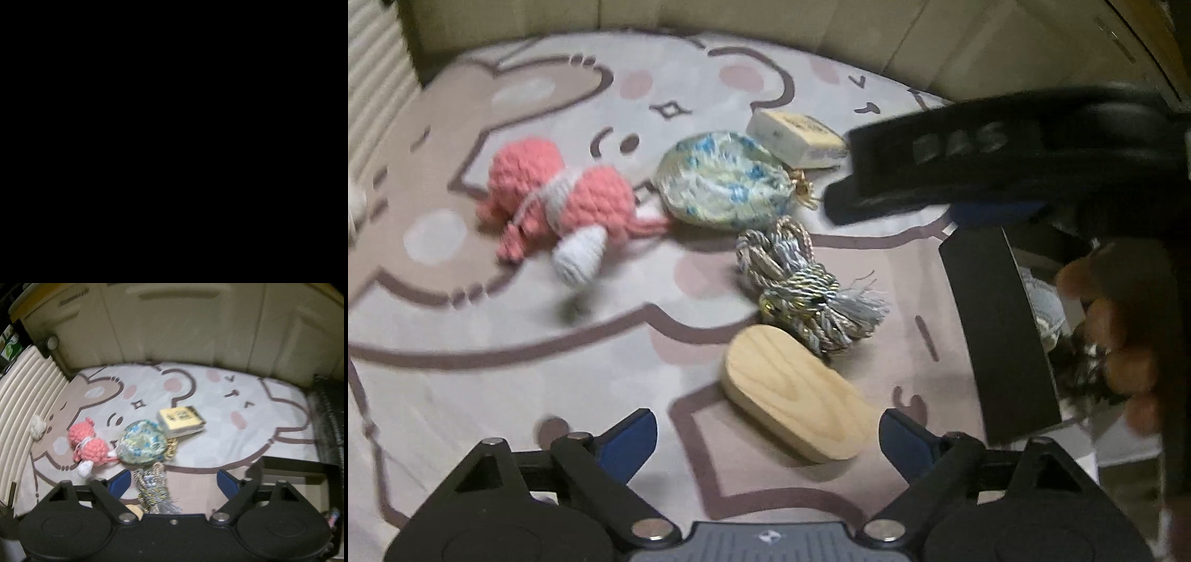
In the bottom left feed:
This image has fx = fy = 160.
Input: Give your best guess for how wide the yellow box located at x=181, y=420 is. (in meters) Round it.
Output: 0.08 m.
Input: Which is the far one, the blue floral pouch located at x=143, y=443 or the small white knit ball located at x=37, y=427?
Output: The small white knit ball.
